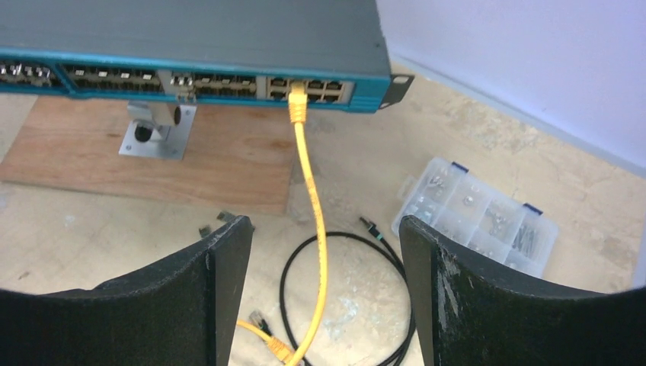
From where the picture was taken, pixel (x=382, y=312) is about 0.45 meters away.
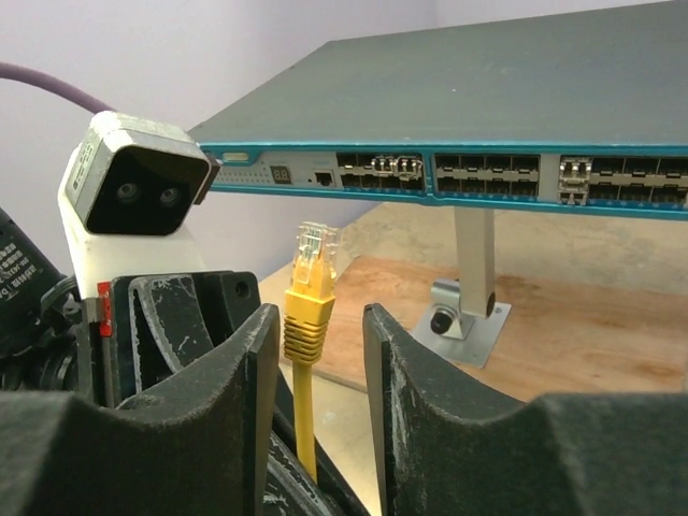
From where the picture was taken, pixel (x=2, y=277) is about 0.20 meters away.
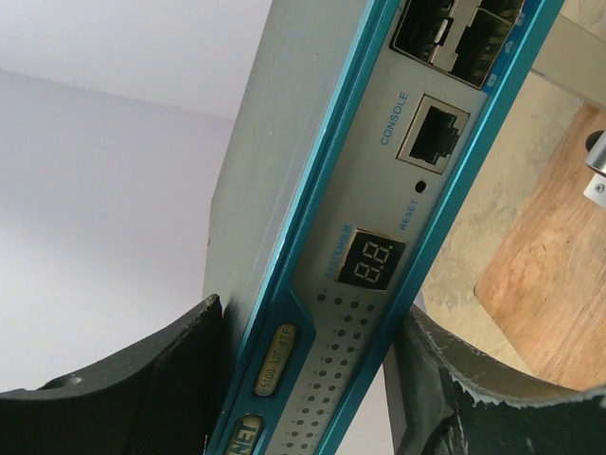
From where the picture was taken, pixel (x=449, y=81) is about 0.09 meters away.
